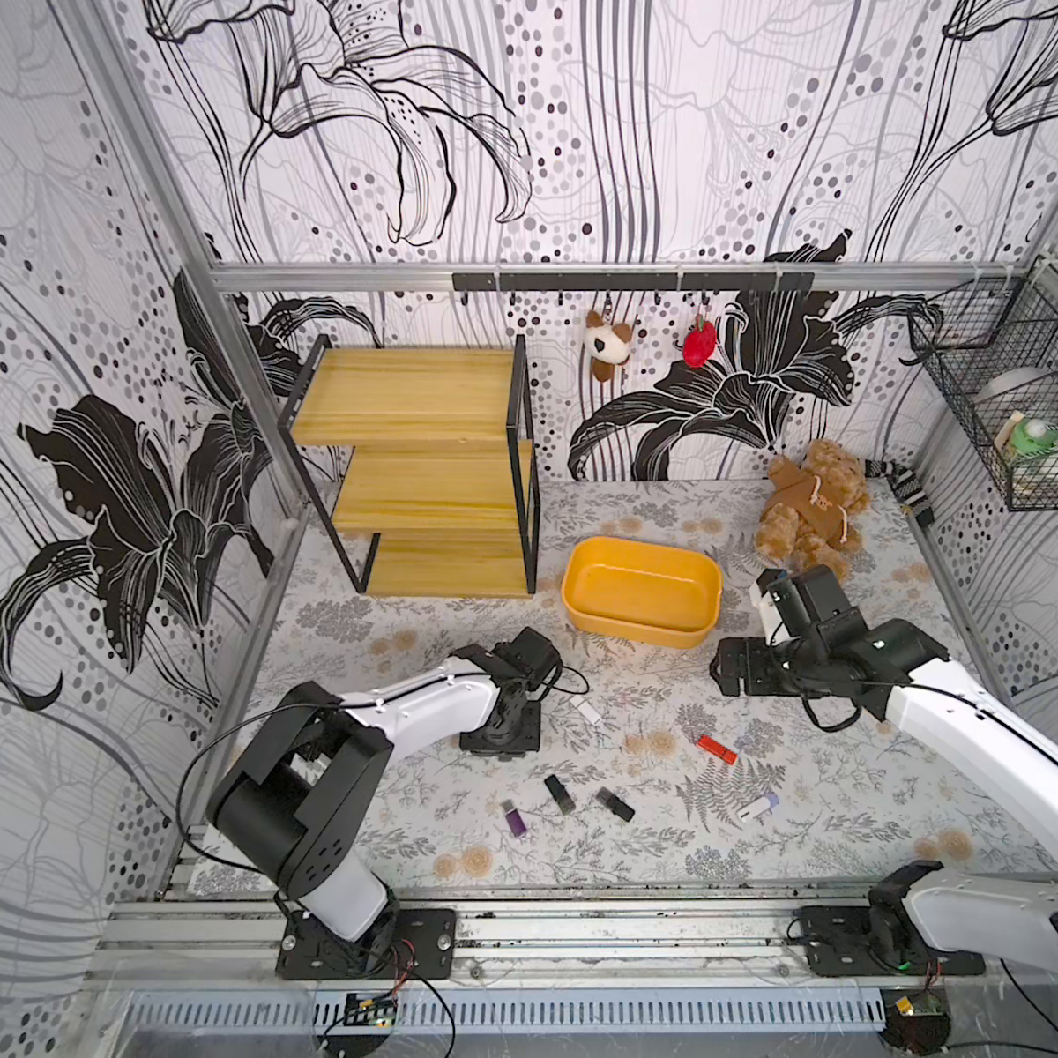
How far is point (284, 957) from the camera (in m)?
0.74
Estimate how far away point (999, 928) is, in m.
0.54
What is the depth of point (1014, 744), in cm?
47.6
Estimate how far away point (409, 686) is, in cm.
57.4
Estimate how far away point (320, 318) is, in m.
1.00
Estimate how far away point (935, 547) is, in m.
1.20
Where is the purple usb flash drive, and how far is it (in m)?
(516, 821), 0.845 m
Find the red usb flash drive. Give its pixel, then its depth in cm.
(710, 744), 91.2 cm
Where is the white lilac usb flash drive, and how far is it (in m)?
(769, 801), 0.850 m
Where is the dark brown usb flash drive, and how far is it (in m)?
(625, 812), 0.850 m
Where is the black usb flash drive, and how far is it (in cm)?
(563, 799), 85.9 cm
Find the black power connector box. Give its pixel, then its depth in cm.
(922, 1017), 72.7 cm
